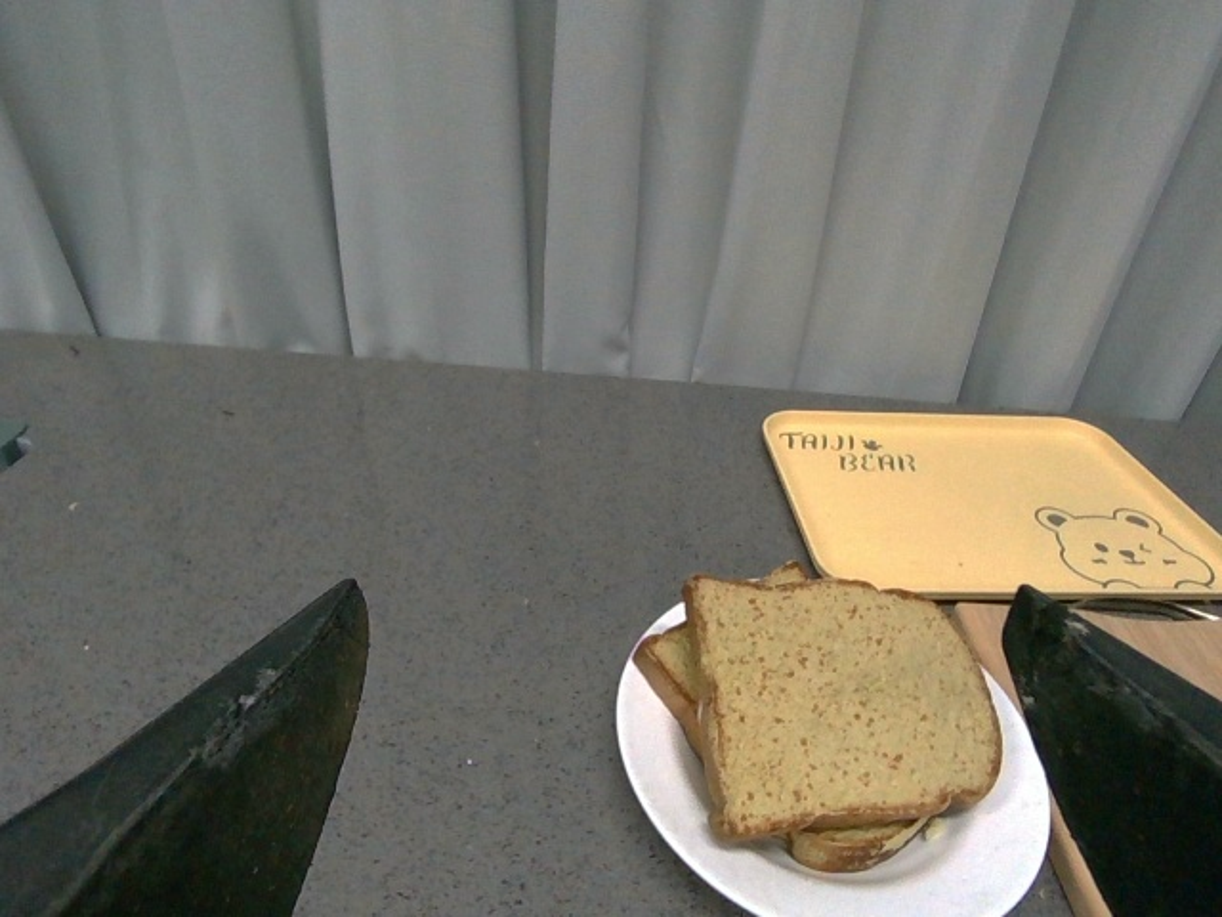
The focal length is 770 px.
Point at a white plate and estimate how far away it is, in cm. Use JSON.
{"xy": [974, 870], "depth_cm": 31.7}
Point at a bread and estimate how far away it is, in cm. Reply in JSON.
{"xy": [846, 705], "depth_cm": 34.1}
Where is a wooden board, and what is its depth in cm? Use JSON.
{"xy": [1186, 648], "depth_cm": 45.9}
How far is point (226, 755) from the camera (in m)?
0.07
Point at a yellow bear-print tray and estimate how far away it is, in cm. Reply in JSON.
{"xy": [936, 505], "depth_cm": 59.0}
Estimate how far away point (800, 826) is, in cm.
31.0
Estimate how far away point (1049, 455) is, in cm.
66.9
